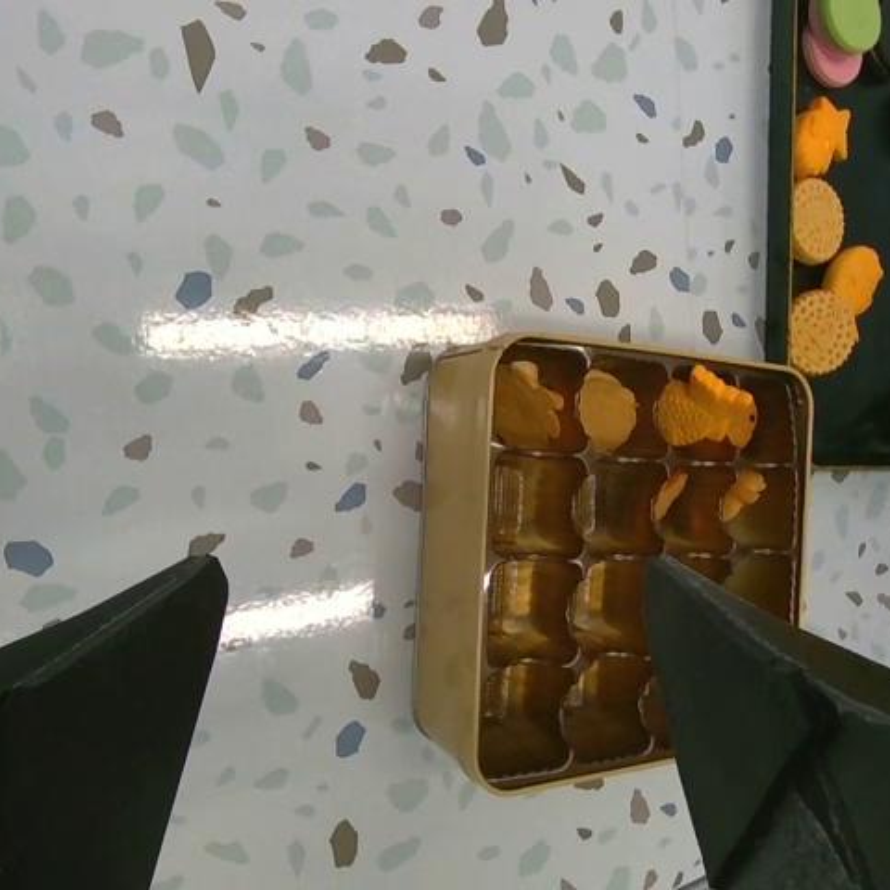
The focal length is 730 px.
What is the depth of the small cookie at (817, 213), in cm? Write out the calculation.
True span ≈ 4.9 cm
Endpoints: (817, 178), (817, 264)
Apparent span = 264 - 178 = 86 px
Depth = focal length · true span / apparent span = 730 · 4.9 / 86 = 41.6 cm
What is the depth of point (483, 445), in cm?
27.3
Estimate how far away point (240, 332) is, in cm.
28.4
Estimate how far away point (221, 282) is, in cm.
28.1
